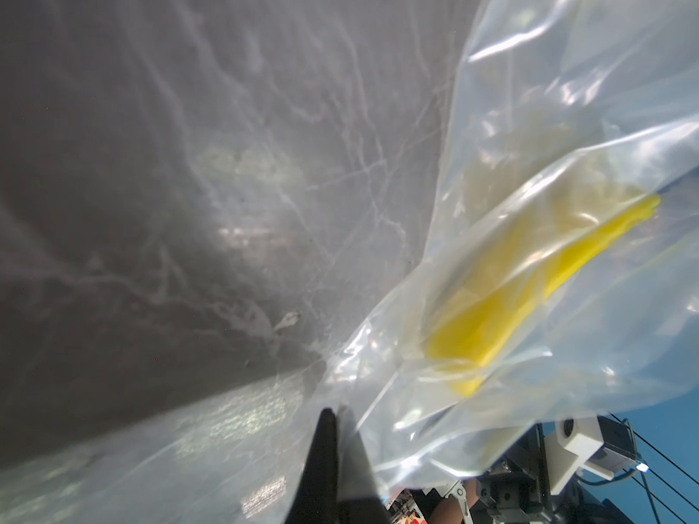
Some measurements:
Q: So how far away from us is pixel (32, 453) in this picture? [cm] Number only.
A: 5.7
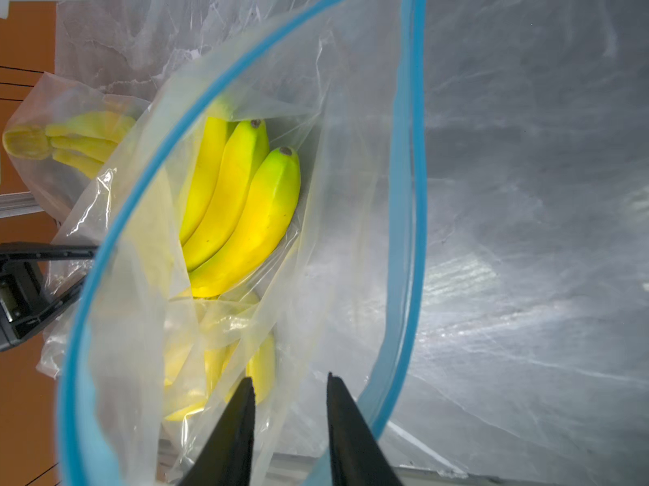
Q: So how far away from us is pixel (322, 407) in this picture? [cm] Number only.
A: 26.4
